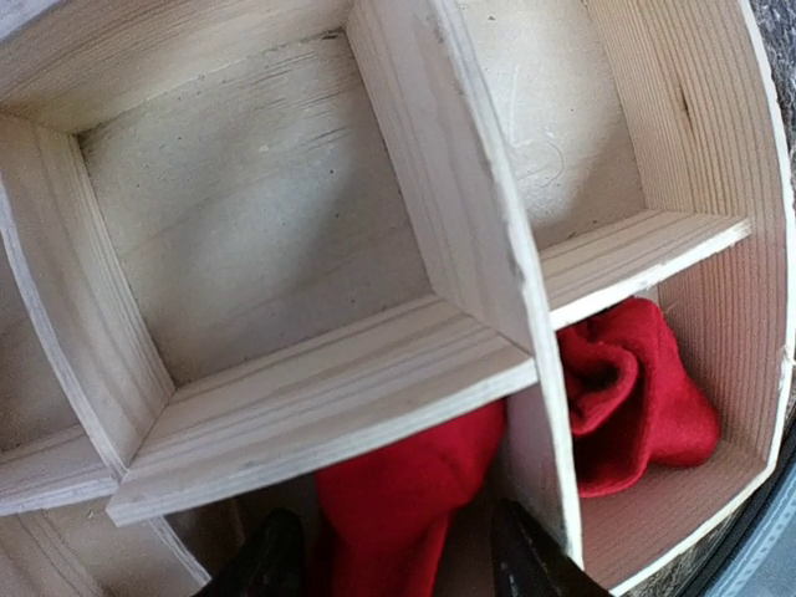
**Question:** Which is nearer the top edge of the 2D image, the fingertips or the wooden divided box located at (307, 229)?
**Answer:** The wooden divided box located at (307, 229).

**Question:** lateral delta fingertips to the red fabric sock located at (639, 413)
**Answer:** 4.7 cm to the right.

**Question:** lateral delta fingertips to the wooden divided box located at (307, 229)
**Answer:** 2.1 cm to the left.

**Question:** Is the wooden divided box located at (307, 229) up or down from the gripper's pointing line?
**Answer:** Up.

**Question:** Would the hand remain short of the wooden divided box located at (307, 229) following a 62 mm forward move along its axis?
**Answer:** No.

